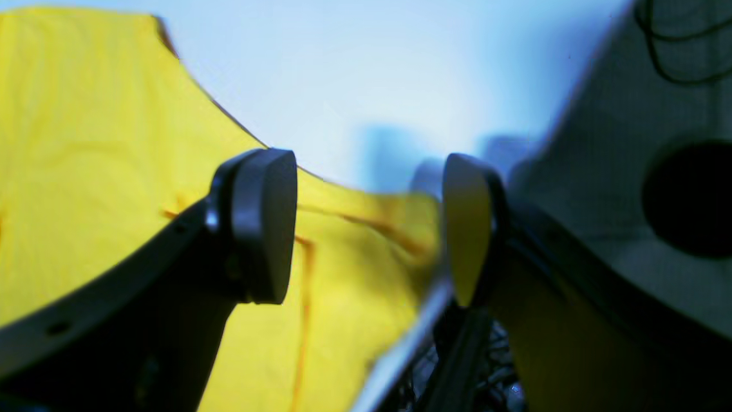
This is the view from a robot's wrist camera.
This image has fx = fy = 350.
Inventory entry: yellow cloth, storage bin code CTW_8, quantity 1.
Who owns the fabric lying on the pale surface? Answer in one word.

Unknown

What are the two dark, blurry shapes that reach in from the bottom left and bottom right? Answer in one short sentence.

They are the two fingers of the gripper.

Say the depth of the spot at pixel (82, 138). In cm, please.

25.4 cm

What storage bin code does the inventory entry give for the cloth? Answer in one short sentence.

The storage bin code is CTW_8.

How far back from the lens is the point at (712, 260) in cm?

65.7 cm

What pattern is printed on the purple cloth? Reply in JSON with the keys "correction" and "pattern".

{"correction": "The cloth is yellow, not purple.", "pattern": "none visible"}

